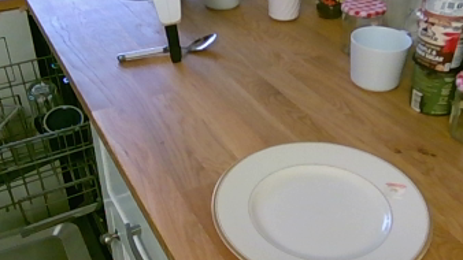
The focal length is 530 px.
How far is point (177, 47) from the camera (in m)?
0.969
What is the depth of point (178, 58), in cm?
98.6
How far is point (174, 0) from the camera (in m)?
0.873
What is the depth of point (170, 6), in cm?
87.6
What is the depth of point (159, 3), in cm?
87.2
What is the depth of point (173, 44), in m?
0.963
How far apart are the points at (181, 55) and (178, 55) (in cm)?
0.5
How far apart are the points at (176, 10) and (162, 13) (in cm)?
2.3
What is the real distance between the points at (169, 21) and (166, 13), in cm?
1.5
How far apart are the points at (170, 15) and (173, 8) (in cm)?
1.2
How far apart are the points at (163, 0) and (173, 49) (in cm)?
12.1
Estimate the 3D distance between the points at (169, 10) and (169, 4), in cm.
0.9
